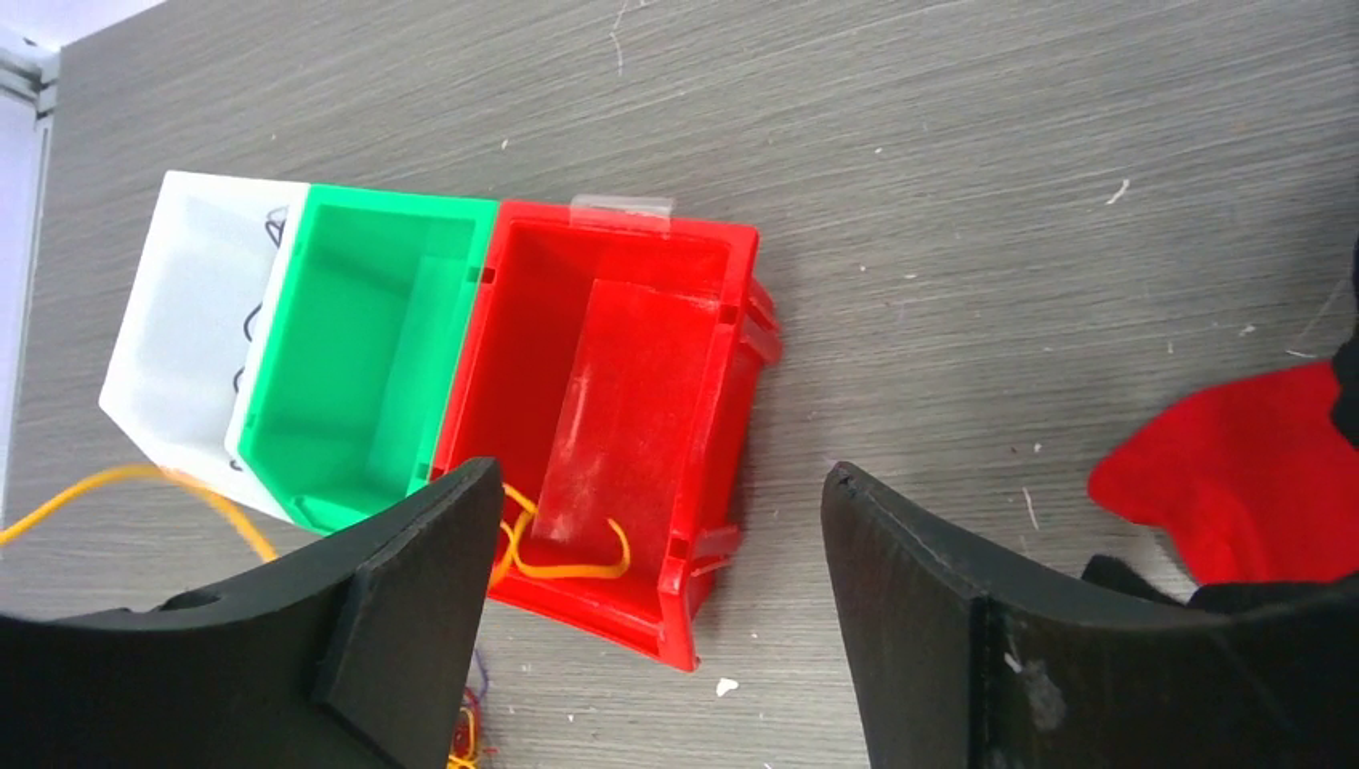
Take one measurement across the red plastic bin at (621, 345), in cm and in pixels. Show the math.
Actual span ≈ 17.9 cm
Edges: (556, 618), (659, 219)
Span in pixels = √((659 - 556)² + (618 - 219)²) = 412 px
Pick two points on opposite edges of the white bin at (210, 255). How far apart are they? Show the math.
Actual span ≈ 17.4 cm
Edges: (192, 477), (211, 176)
Span in pixels = √((211 - 192)² + (477 - 176)²) = 302 px
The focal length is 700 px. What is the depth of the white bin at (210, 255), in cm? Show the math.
Distance from the camera = focal length × actual span / span in pixels = 700 × 17.4 / 302 = 40.3 cm
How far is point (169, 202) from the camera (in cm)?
39.5
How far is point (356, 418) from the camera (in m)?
0.389
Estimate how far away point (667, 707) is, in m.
0.325
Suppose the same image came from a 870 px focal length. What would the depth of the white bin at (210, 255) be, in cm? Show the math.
Distance from the camera = focal length × actual span / span in pixels = 870 × 17.4 / 302 = 50.1 cm
